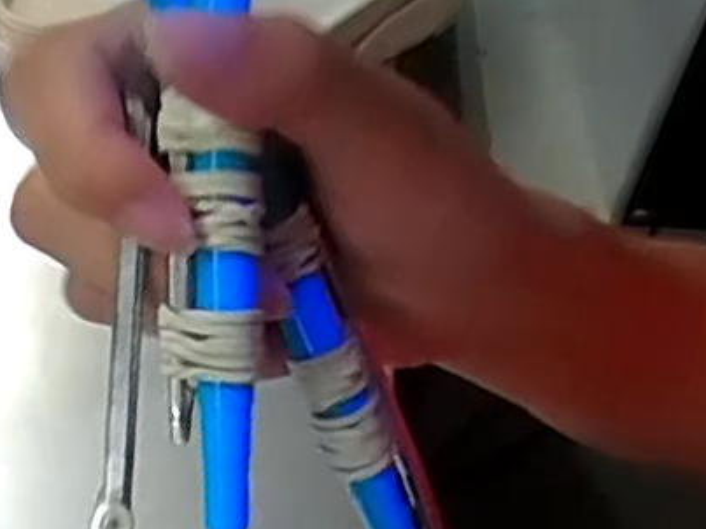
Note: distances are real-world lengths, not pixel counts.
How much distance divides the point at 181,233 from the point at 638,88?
512 mm

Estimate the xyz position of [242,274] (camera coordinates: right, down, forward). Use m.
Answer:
(-0.018, 0.002, 0.184)

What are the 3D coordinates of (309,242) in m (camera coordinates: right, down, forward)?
(-0.008, -0.004, 0.203)

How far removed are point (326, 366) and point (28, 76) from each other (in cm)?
7.5

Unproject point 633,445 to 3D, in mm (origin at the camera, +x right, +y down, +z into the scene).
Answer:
(90, 58, 371)

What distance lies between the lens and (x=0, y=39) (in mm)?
540

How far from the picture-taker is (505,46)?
66.7 centimetres

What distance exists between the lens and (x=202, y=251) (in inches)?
7.17

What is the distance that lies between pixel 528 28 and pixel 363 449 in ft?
1.636

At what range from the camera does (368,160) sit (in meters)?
0.191

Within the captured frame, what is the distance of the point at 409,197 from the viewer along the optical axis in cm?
19.9

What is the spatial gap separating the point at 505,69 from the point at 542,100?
29mm

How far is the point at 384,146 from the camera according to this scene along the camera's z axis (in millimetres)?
190

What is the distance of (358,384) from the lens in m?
0.211

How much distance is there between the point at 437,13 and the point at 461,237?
44.0 cm

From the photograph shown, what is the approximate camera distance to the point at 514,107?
67.6 cm

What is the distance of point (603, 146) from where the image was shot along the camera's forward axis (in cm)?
68.8
